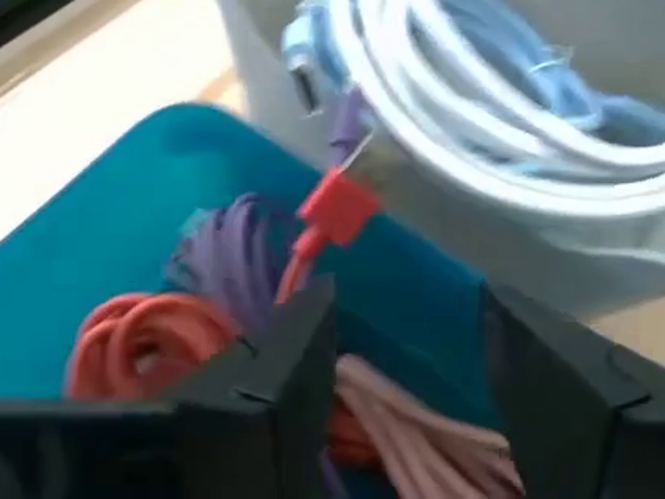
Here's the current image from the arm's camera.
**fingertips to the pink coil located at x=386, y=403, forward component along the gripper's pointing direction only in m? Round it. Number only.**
0.03

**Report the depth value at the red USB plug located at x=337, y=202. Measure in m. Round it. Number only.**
0.13

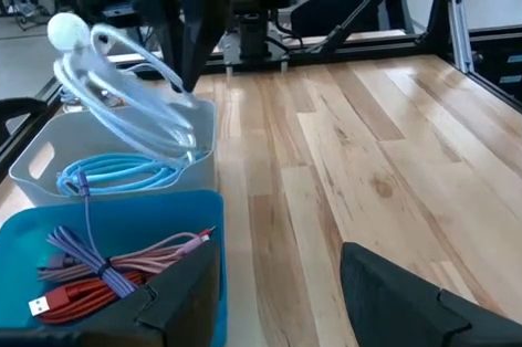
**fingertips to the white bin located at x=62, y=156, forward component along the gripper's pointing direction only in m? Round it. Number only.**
0.33

